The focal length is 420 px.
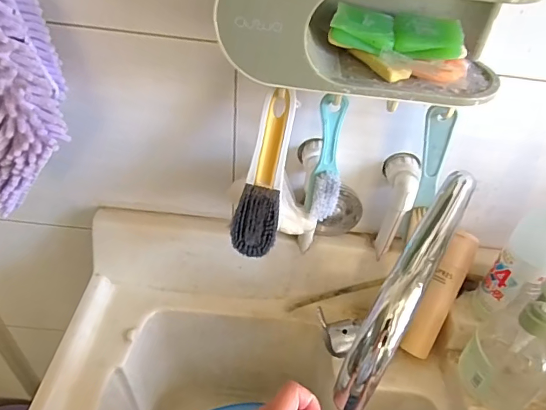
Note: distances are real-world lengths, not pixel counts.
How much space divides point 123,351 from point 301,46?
42.8 centimetres

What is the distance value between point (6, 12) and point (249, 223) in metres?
0.278

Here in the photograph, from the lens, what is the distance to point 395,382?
21.50 inches

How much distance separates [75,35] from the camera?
434 millimetres

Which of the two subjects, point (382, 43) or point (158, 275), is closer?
point (382, 43)

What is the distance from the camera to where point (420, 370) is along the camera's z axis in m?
0.546

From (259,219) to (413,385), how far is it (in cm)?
30.6

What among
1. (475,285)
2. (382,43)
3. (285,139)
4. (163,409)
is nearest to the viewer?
(382,43)

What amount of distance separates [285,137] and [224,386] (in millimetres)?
481

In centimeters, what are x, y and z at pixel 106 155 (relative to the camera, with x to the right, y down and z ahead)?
(-21.0, -6.2, 54.4)

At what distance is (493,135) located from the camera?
19.09 inches

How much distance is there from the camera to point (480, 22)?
376mm

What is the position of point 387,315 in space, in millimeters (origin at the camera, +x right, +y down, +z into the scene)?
(65, 63, 241)

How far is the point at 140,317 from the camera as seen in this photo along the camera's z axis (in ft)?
1.881

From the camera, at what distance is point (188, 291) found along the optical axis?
602 millimetres

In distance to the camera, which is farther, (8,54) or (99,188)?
(99,188)

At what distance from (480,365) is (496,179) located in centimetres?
22.1

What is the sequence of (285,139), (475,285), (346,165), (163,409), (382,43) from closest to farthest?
(382,43), (285,139), (346,165), (475,285), (163,409)

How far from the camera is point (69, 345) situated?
522 mm

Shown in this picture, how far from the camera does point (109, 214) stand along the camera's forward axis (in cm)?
58.1

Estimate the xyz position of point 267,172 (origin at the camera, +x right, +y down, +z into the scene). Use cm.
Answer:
(-0.6, -3.4, 44.9)

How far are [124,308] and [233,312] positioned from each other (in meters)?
0.147

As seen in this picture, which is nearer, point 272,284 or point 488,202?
point 488,202
